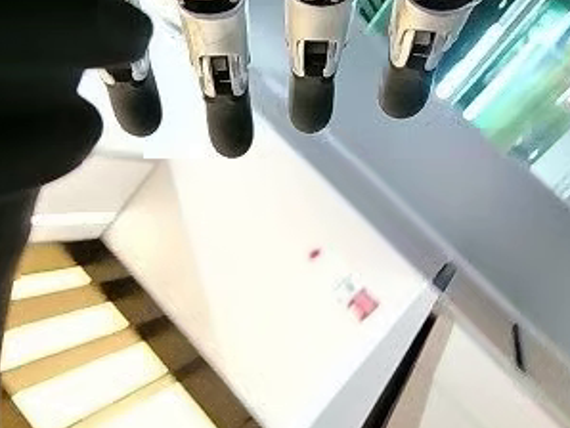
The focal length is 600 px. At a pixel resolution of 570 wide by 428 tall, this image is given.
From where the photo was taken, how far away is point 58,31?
5.9 centimetres

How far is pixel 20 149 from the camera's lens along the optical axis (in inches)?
2.36

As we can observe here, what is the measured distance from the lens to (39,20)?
5.7 centimetres

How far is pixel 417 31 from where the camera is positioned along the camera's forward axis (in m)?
0.153

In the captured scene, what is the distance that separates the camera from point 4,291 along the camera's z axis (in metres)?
0.066

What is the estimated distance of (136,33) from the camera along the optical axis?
0.071 metres
